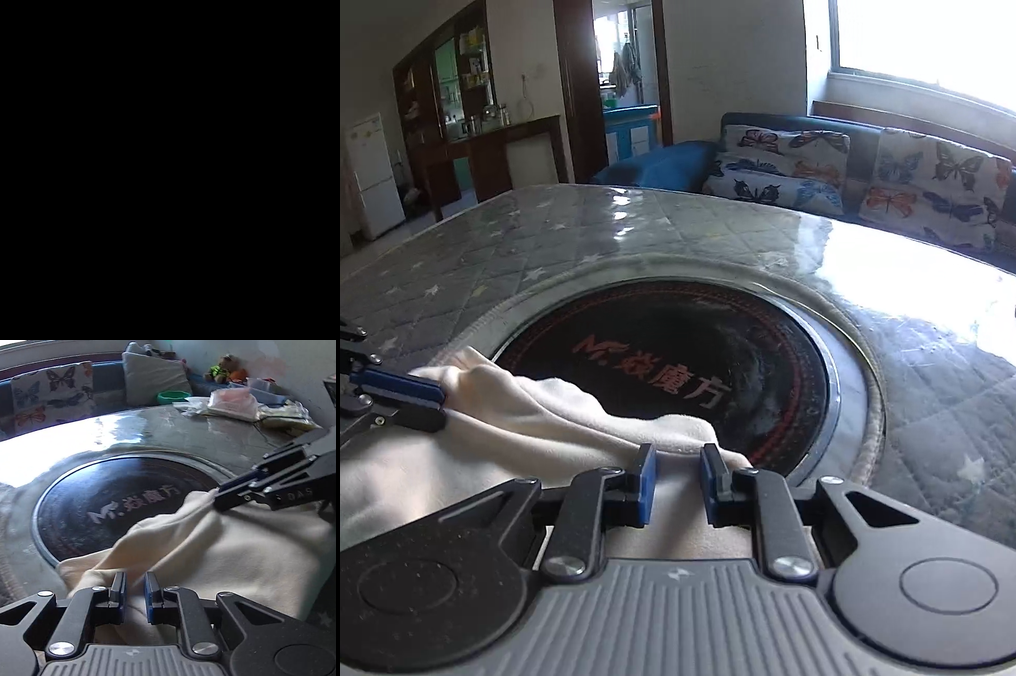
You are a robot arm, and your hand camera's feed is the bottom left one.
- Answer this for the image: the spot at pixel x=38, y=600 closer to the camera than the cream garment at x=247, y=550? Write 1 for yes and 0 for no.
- 1
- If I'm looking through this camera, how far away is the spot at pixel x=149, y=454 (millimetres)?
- 383 millimetres.
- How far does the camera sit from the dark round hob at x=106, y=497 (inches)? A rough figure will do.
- Approximately 11 inches.
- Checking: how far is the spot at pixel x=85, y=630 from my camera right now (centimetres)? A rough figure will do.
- 7 centimetres from the camera.
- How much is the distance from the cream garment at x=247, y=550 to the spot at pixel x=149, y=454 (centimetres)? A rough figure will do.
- About 24 centimetres apart.
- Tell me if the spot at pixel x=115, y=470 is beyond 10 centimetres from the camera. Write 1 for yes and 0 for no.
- 1
